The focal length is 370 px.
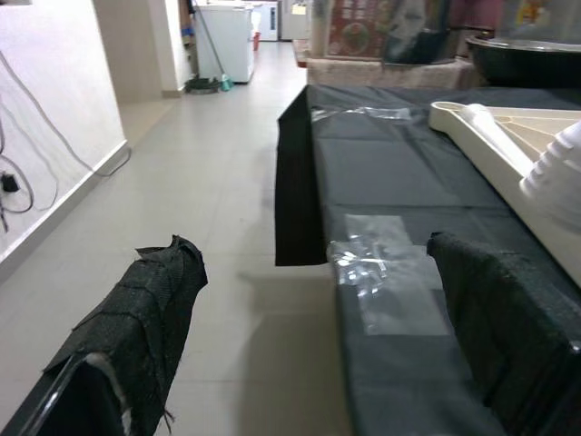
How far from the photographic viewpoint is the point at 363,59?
1165 mm

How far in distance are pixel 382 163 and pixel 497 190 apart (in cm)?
13.2

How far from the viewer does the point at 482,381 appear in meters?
0.08

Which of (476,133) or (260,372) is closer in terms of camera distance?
(476,133)

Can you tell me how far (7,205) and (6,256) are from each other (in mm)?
173

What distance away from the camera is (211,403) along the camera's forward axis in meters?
0.90

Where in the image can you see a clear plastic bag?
[381,272]

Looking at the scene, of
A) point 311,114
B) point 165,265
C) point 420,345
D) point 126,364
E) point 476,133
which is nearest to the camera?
point 126,364

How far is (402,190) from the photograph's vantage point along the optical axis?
40.4 centimetres

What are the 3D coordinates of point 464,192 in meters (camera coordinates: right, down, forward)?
(0.184, -0.029, 0.404)

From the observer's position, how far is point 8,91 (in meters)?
1.26

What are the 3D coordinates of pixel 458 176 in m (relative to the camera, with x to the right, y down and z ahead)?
(0.192, -0.049, 0.438)

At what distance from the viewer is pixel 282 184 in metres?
0.96

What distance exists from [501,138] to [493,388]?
447mm

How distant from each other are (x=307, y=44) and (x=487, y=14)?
1.791ft

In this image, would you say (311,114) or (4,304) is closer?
(311,114)

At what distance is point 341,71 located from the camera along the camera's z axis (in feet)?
3.79

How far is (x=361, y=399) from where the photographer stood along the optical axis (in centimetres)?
19.7
